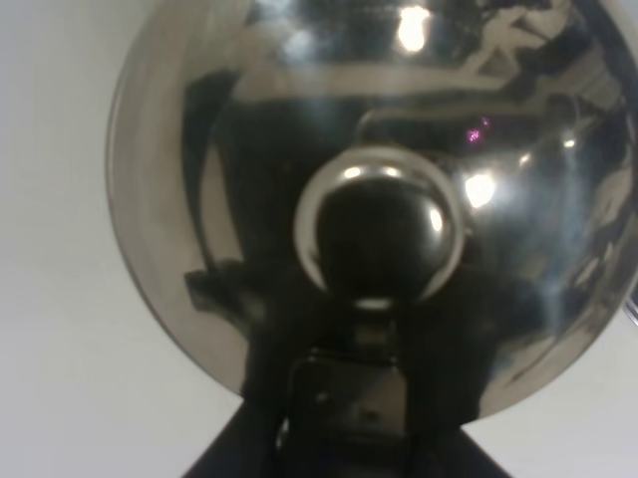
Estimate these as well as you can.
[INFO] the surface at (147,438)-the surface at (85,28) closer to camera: the surface at (85,28)
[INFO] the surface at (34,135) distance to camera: 29 centimeters
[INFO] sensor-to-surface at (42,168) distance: 29 centimeters
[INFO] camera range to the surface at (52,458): 30 centimeters
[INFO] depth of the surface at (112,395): 32 centimeters
